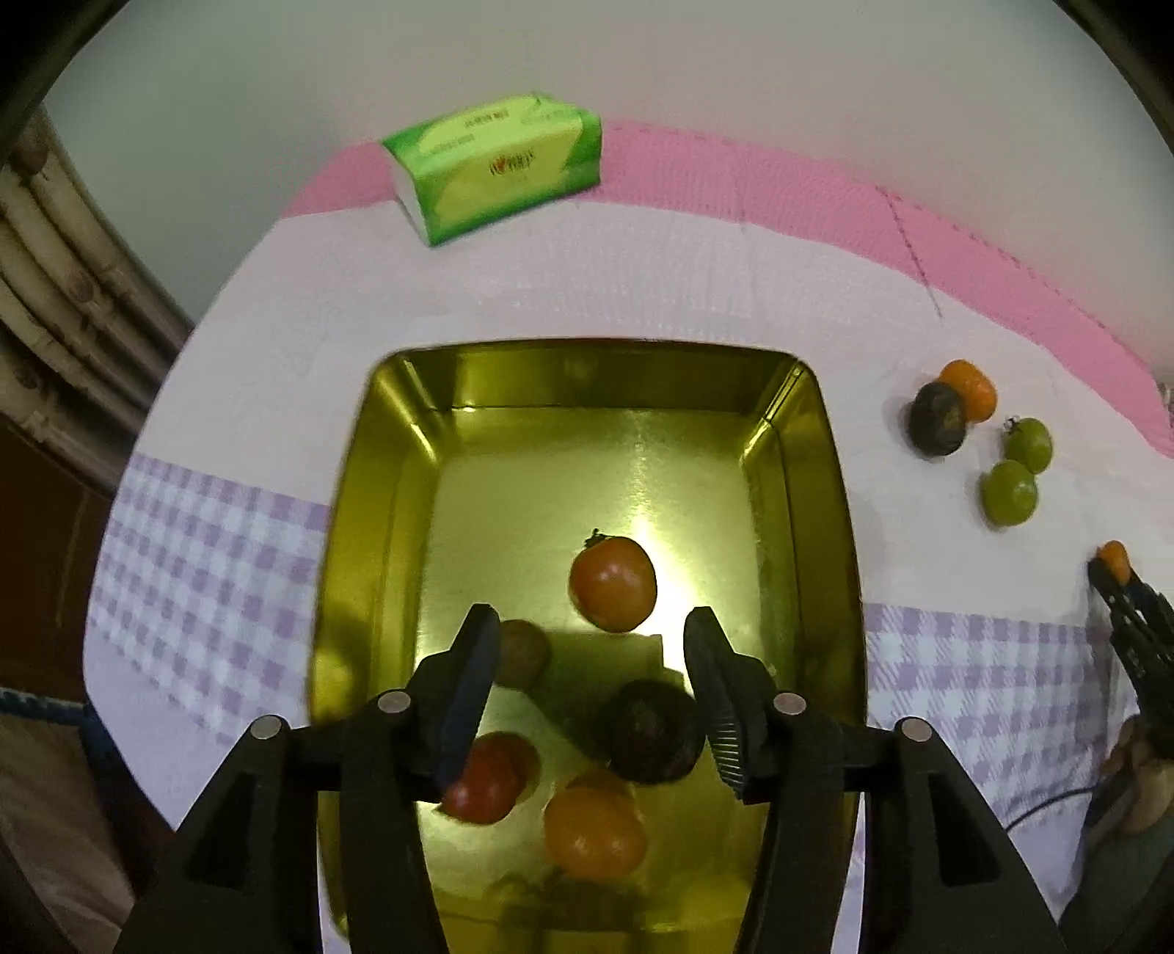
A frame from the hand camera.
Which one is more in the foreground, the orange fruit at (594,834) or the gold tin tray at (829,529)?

the orange fruit

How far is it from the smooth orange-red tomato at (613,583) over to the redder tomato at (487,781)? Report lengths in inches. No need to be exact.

around 3 in

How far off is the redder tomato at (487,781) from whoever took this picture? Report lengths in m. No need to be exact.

around 0.13 m

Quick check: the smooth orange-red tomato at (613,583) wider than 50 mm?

nope

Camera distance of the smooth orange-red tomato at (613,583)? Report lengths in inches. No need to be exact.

around 6 in

